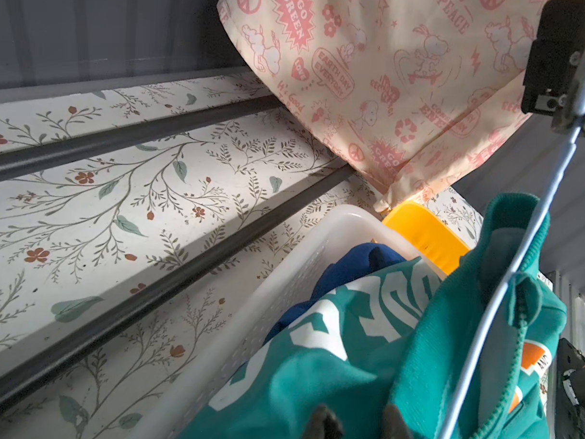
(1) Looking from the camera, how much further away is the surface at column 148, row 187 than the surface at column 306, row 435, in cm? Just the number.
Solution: 31.3
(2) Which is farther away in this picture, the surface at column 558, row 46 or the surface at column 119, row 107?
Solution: surface at column 119, row 107
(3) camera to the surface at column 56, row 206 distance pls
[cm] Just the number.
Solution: 34.3
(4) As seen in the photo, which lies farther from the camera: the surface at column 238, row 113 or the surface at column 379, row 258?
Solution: surface at column 238, row 113
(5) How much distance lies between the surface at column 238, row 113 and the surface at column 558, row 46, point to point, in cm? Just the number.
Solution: 39.0
